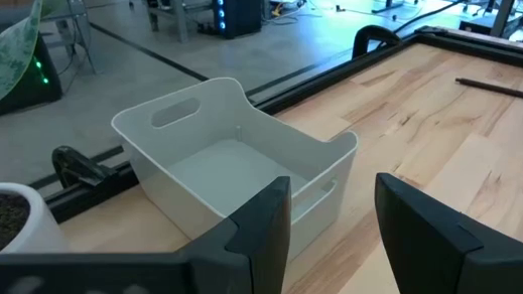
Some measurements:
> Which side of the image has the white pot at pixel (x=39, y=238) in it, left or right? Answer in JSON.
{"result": "left"}
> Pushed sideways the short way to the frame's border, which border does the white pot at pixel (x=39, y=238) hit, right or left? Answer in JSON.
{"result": "left"}
